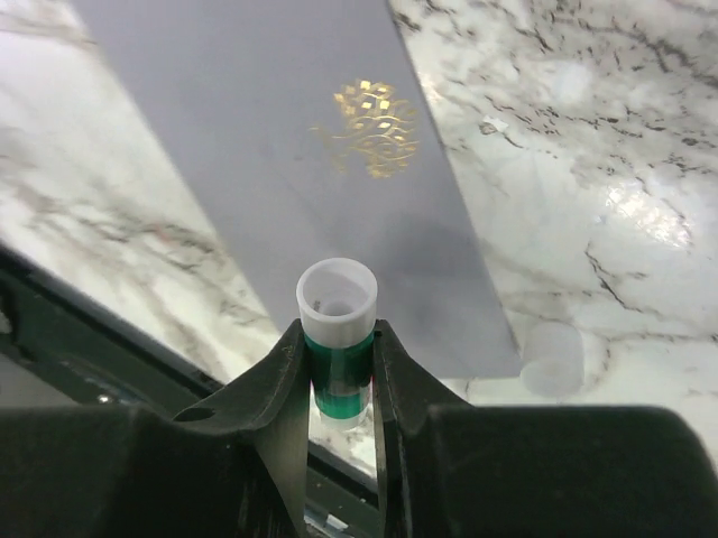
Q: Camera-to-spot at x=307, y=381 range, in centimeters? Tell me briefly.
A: Roughly 12.8 centimetres from the viewpoint.
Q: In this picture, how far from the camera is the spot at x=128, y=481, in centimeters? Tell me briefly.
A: The spot at x=128, y=481 sits about 3.8 centimetres away.
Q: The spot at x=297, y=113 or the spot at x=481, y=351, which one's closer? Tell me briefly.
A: Going with the spot at x=297, y=113.
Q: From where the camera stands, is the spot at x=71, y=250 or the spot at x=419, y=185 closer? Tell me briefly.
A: That would be the spot at x=419, y=185.
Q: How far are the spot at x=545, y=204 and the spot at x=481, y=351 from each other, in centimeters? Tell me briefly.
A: Best guess: 6.9 centimetres.
